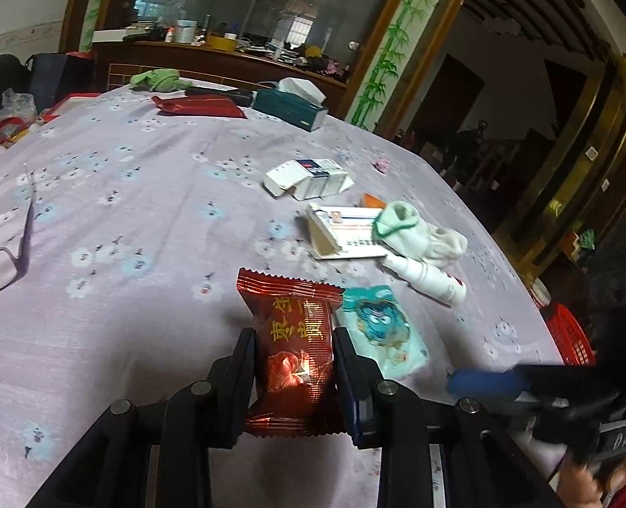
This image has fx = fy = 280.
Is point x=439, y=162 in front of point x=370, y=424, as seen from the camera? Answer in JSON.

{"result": false}

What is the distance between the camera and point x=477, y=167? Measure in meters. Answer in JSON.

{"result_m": 2.903}

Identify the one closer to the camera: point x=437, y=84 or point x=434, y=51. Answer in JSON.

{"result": "point x=434, y=51"}

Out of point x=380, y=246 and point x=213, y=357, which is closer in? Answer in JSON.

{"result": "point x=213, y=357"}

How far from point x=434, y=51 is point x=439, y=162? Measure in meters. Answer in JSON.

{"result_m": 2.726}

